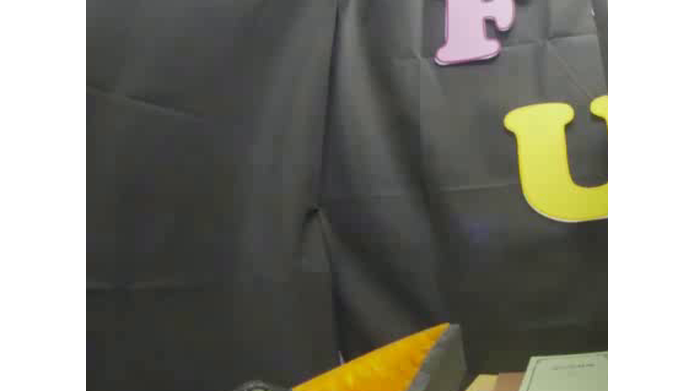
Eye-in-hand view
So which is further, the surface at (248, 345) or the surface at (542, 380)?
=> surface at (248, 345)
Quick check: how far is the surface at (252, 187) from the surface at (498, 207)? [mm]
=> 619
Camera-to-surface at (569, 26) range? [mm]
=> 840
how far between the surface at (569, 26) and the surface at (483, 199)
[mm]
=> 595
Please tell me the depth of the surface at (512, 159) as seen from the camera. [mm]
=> 893
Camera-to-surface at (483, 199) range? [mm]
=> 929
